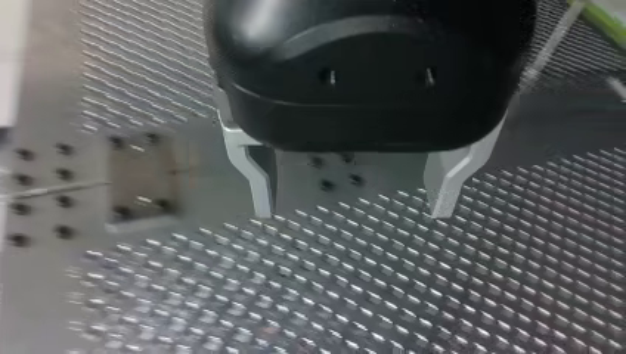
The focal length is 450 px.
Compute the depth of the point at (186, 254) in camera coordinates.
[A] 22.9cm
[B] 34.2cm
B
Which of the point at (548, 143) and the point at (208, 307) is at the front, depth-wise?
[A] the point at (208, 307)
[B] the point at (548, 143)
A
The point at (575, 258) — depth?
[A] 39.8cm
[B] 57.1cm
A
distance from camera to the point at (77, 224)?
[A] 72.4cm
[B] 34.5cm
B
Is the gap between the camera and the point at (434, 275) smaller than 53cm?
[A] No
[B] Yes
B
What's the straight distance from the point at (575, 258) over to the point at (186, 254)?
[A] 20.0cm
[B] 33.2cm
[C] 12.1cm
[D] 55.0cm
B
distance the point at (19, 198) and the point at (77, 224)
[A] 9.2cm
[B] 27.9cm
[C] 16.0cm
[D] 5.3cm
D
